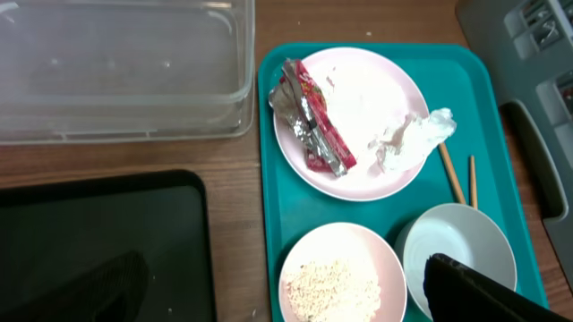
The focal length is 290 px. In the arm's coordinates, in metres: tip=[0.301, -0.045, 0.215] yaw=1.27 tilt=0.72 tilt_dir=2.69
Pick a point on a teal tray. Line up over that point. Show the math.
Teal tray: pixel (444, 68)
Going straight down, the gripper lands at: (258, 244)
Error right in the image ≈ 0.240 m
Error up in the image ≈ 0.229 m
Image right, in the arm's axes = (cos(yaw), sin(yaw)) = (cos(1.27), sin(1.27)) = (0.296, 0.955)
Image up, in the arm's axes = (-sin(yaw), cos(yaw)) = (-0.955, 0.296)
Move = error right × image right + error up × image up = 0.240 × (0.296, 0.955) + 0.229 × (-0.955, 0.296) = (-0.148, 0.297) m
Goal = tip + move = (0.301, -0.045) + (-0.148, 0.297) = (0.153, 0.252) m
Length of the move = √((-0.148)² + 0.297²) = 0.332 m
Lined up to begin with (within 0.02 m)? 0.332 ≥ 0.02, so no
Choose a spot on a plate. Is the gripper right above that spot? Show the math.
Plate: pixel (379, 97)
Going straight down, the gripper lands at: (258, 244)
Error right in the image ≈ 0.141 m
Error up in the image ≈ 0.177 m
Image right, in the arm's axes = (cos(yaw), sin(yaw)) = (cos(1.27), sin(1.27)) = (0.296, 0.955)
Image up, in the arm's axes = (-sin(yaw), cos(yaw)) = (-0.955, 0.296)
Move = error right × image right + error up × image up = 0.141 × (0.296, 0.955) + 0.177 × (-0.955, 0.296) = (-0.127, 0.187) m
Goal = tip + move = (0.301, -0.045) + (-0.127, 0.187) = (0.174, 0.142) m
Length of the move = √((-0.127)² + 0.187²) = 0.226 m
Lined up (within 0.02 m)? 0.226 ≥ 0.02, so no
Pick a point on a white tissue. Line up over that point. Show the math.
White tissue: pixel (408, 141)
Going straight down, the gripper lands at: (258, 244)
Error right in the image ≈ 0.155 m
Error up in the image ≈ 0.109 m
Image right, in the arm's axes = (cos(yaw), sin(yaw)) = (cos(1.27), sin(1.27)) = (0.296, 0.955)
Image up, in the arm's axes = (-sin(yaw), cos(yaw)) = (-0.955, 0.296)
Move = error right × image right + error up × image up = 0.155 × (0.296, 0.955) + 0.109 × (-0.955, 0.296) = (-0.058, 0.180) m
Goal = tip + move = (0.301, -0.045) + (-0.058, 0.180) = (0.243, 0.135) m
Length of the move = √((-0.058)² + 0.180²) = 0.189 m
Lined up to begin with (within 0.02 m)? 0.189 ≥ 0.02, so no
